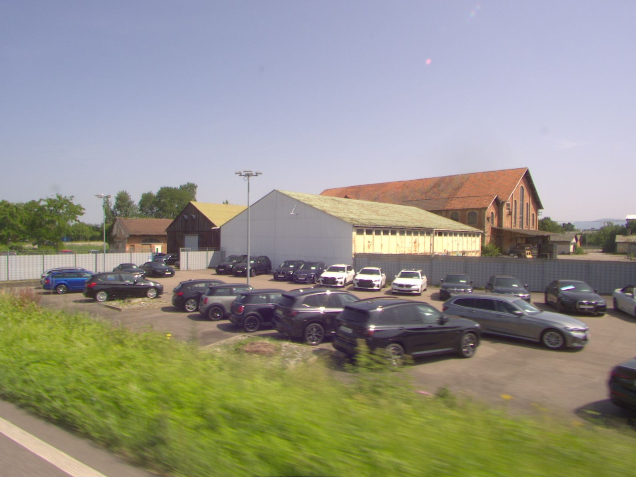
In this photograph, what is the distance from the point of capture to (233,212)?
5472 cm

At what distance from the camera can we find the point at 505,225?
6094 cm

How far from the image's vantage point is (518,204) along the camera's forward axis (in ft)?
214

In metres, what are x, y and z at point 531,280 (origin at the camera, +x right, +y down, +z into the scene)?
(14.77, 2.78, 27.97)

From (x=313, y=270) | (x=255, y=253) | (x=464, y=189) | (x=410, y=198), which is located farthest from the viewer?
(x=410, y=198)

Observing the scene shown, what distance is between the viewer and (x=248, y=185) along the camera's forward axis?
79.7 feet

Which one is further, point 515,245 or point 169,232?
point 515,245

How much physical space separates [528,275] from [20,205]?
62.2 metres

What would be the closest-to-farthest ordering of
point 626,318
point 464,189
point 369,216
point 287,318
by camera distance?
point 287,318
point 626,318
point 369,216
point 464,189

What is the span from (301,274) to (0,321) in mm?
23986

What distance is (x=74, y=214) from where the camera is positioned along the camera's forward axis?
202 ft

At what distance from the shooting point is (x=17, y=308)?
917 centimetres

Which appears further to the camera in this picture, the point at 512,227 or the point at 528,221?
the point at 528,221

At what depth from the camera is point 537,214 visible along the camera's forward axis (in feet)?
239

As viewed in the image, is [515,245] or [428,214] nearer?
[428,214]

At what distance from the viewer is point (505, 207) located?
199 feet

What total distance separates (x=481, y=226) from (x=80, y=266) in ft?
163

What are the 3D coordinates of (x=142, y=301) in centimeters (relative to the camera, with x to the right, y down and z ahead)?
(-920, 318, 1990)

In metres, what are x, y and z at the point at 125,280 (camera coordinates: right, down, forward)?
(-11.05, 2.34, 21.76)

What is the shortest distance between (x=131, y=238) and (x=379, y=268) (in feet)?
148

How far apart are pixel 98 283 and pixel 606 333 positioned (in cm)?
2367

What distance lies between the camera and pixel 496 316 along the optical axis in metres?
13.9

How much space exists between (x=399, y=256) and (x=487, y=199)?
31766mm
